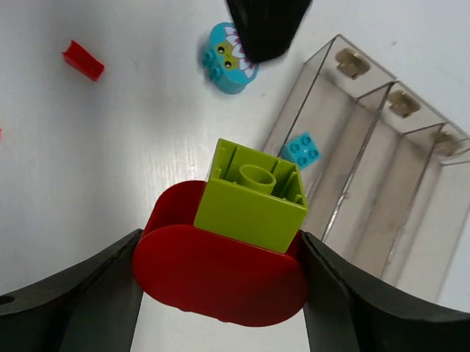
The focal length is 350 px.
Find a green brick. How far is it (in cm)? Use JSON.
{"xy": [254, 204], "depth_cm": 10.5}
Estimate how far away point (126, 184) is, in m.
0.335
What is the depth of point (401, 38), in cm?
45.2
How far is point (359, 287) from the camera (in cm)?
8.8
